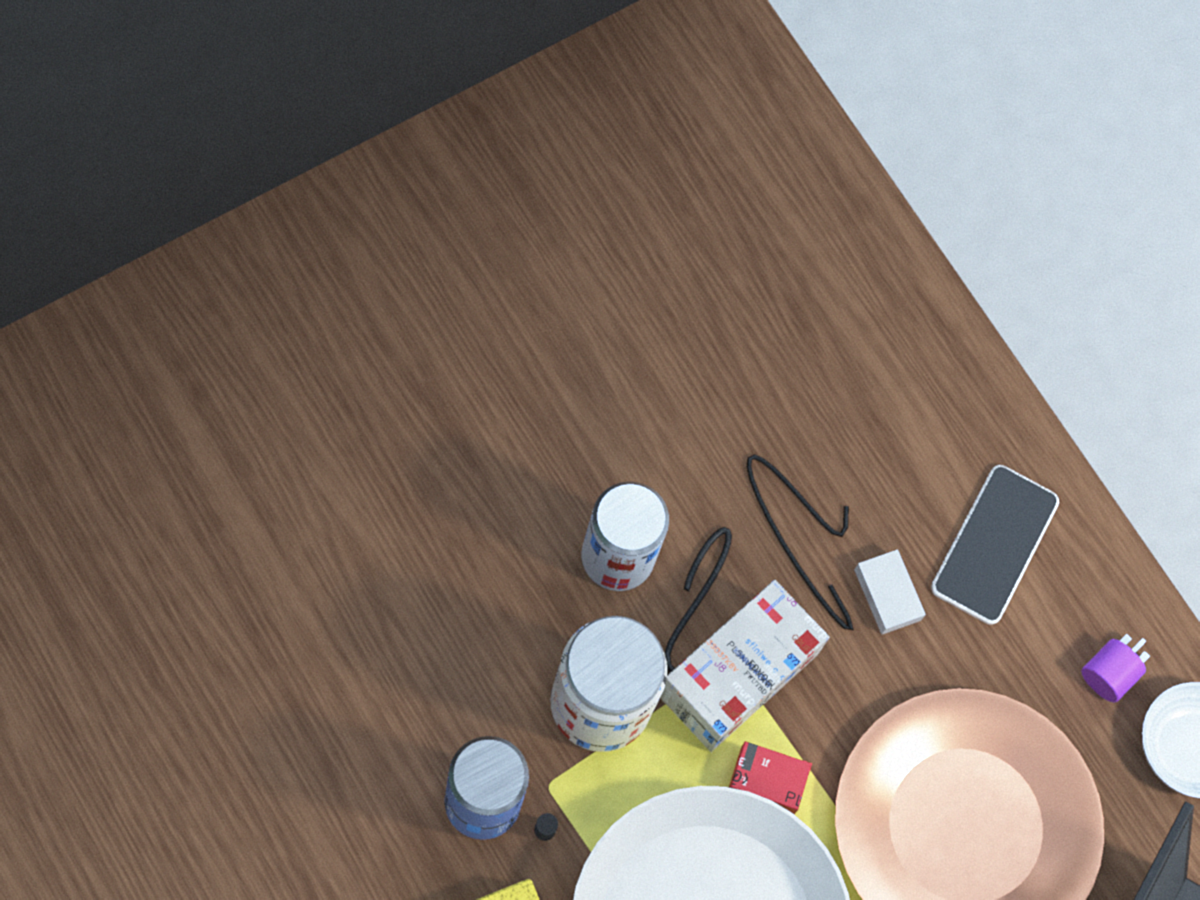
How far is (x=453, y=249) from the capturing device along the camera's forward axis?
235.4cm

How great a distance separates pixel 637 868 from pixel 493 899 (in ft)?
0.437

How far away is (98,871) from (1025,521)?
88.0cm

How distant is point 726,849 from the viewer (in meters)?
2.191

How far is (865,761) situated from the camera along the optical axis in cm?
221.5

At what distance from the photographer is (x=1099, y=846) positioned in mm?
2205

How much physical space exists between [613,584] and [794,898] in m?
0.315

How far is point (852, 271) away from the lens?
7.816 feet

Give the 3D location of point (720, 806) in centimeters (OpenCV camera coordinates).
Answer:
(10.4, 30.7, 218.0)

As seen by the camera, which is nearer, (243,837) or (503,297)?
(243,837)

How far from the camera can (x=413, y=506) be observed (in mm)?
2271

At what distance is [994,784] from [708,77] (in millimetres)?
727

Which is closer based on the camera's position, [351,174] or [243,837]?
[243,837]

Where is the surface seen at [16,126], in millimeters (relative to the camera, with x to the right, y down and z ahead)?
(-456, -253, 1977)

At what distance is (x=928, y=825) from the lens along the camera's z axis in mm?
2214

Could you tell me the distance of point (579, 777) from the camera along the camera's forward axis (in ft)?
7.233
